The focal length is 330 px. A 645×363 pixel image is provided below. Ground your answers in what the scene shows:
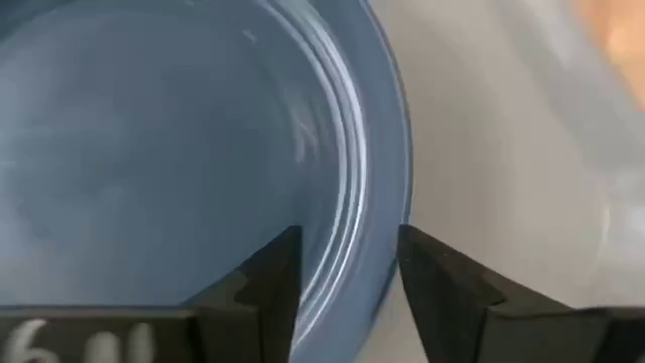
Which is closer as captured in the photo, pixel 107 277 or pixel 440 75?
pixel 107 277

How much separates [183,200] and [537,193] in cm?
17.7

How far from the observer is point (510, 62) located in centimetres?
17.0

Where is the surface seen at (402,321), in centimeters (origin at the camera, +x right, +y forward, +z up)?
(3.7, 15.4, -6.5)

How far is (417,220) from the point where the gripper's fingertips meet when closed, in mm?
64

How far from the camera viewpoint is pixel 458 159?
0.167m

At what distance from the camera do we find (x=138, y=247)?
0.501 feet

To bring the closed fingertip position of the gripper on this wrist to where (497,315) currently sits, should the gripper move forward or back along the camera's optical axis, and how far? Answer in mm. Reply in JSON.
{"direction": "back", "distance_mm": 53}

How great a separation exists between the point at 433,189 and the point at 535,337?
0.120 metres

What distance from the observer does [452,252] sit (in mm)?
84

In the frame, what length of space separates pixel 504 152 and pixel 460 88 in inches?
1.61

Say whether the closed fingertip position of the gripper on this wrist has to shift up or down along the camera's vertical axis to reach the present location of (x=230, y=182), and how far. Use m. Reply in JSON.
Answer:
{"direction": "up", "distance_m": 0.020}

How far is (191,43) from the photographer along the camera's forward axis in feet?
0.515

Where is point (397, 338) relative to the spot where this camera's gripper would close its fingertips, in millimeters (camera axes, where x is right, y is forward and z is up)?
(24, 44, -54)

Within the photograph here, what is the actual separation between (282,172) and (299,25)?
0.230 ft

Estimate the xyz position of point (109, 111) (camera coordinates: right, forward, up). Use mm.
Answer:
(-103, 155, 35)

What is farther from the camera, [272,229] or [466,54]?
[466,54]

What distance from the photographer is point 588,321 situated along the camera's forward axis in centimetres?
4.0

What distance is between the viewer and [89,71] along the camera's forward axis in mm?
155

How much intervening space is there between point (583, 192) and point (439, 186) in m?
0.075

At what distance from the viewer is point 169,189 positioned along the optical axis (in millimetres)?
155

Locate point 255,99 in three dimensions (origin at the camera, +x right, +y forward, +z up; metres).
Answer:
(-0.033, 0.157, 0.041)

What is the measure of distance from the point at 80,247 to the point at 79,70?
0.278ft

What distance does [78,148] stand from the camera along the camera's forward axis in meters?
0.154
